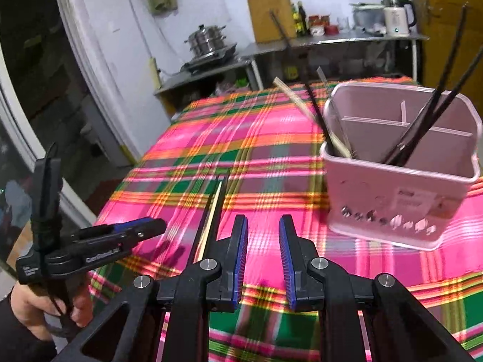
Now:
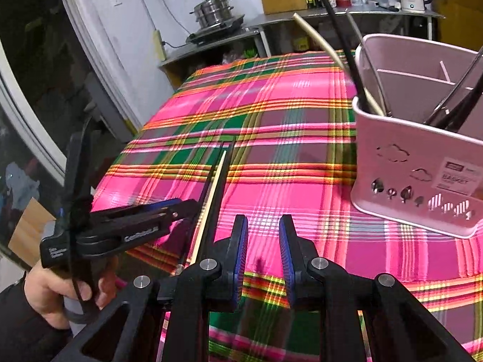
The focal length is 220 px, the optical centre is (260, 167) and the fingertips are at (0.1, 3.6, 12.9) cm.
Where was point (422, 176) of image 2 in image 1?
[381, 202]
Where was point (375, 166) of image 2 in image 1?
[342, 196]
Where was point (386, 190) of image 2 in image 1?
[354, 214]
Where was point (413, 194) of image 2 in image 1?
[376, 216]
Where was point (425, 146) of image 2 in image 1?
[379, 180]
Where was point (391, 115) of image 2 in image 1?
[354, 154]
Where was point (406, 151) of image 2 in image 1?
[365, 184]
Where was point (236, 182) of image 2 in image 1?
[231, 209]
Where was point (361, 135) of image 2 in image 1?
[329, 174]
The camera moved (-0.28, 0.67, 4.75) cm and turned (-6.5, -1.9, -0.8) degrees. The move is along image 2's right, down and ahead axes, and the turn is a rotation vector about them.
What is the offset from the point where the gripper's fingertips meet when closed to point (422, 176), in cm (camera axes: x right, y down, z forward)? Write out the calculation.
Same point in image 1: (381, 202)
Lens distortion: too large to triangulate
Estimated depth: about 12.9 cm
Right of the camera: about 11.8 cm
Down from the camera: about 0.7 cm
Offset = (right, down, depth) - fingertips = (11.8, 0.7, 12.9) - (0.1, 3.6, 12.9) = (11.7, -2.9, 0.0) cm
Would the fingertips close on that exact spot? no
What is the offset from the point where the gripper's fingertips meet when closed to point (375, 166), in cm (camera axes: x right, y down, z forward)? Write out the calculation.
Same point in image 1: (342, 196)
Lens distortion: too large to triangulate
Estimated depth: about 15.2 cm
Right of the camera: about 8.8 cm
Down from the camera: about -0.1 cm
Offset = (right, down, depth) - fingertips = (8.8, -0.1, 15.2) - (0.1, 3.6, 12.9) = (8.7, -3.7, 2.3) cm
Would the fingertips close on that exact spot? no
